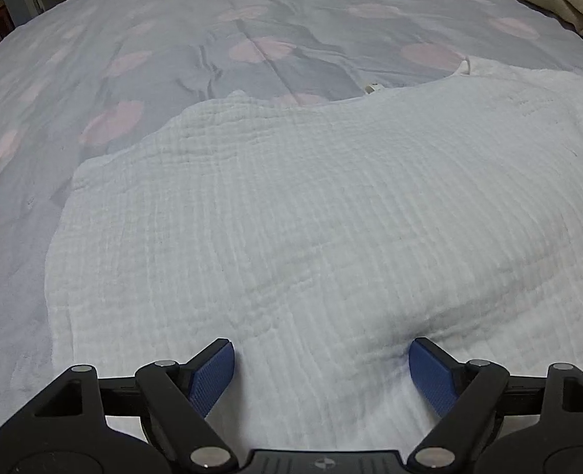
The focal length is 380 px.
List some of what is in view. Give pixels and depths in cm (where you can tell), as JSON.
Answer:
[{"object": "bed cover", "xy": [245, 25], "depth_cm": 43.1}, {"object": "white crinkled cloth", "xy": [332, 219]}]

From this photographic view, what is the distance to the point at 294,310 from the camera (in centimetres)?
16.6

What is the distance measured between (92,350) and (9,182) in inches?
10.17

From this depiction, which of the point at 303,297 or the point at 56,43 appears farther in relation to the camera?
the point at 56,43

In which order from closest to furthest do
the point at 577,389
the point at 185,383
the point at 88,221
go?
the point at 577,389 → the point at 185,383 → the point at 88,221

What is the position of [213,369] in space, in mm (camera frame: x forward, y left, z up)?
(122, 27, -44)

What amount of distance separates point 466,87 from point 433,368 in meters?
0.235

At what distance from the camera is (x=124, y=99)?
35.6cm

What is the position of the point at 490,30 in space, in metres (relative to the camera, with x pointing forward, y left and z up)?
(0.372, -0.236, 0.259)

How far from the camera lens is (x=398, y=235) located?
0.567 feet

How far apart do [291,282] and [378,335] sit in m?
0.047

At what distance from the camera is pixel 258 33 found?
408 mm

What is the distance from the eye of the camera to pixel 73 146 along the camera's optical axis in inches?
12.58

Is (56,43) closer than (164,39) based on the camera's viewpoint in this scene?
No

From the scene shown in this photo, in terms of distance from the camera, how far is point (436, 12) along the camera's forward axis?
41.2cm

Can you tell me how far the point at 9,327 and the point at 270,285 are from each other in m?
0.192

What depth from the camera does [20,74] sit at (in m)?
0.544

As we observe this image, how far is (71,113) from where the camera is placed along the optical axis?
36.7cm
